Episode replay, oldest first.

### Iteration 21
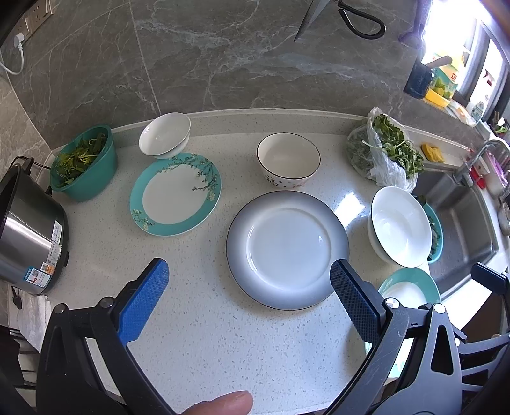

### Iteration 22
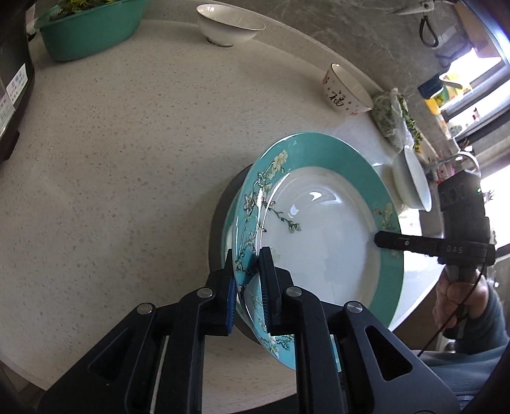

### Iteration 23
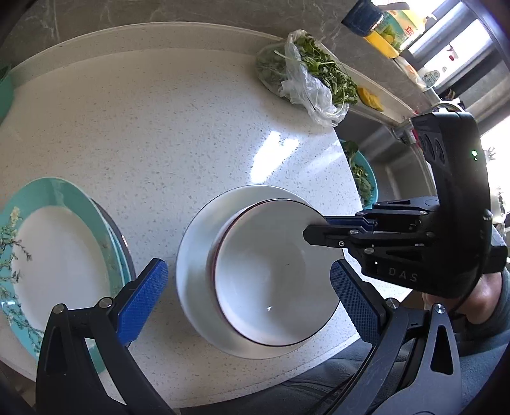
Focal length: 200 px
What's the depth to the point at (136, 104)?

0.230 meters

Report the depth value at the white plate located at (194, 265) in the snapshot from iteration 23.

0.147 meters

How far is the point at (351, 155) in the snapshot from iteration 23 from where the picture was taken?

0.637 meters

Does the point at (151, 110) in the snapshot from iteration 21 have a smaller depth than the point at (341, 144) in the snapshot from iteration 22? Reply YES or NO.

NO

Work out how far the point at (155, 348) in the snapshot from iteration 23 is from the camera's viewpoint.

0.165 meters

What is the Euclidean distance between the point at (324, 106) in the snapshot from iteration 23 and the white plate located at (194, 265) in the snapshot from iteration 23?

0.330 meters

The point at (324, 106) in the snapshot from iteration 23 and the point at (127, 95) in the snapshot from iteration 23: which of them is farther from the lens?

The point at (324, 106) in the snapshot from iteration 23

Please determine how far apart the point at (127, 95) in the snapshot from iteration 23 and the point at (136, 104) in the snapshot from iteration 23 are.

0.032 meters

